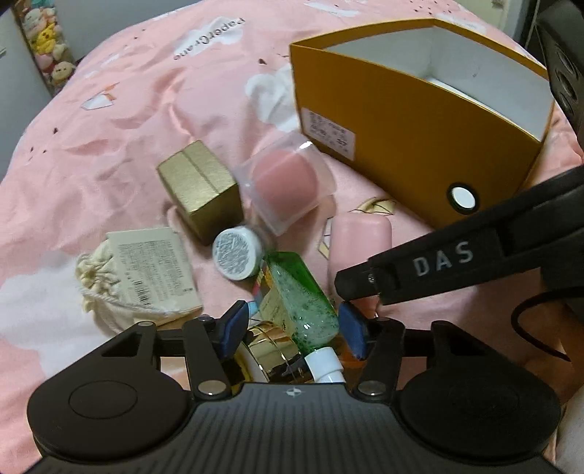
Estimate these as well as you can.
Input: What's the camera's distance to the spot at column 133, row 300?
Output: 14.9 centimeters
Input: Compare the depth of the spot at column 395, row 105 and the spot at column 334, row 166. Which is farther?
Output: The spot at column 334, row 166
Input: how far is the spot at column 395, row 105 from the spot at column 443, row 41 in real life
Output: 30.8 centimeters
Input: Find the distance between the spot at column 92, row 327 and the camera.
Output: 14.0 centimeters
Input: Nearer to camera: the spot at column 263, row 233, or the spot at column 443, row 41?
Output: The spot at column 263, row 233
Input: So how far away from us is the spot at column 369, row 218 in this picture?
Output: 17.1 centimeters
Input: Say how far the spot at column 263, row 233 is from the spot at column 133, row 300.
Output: 10.5 centimeters
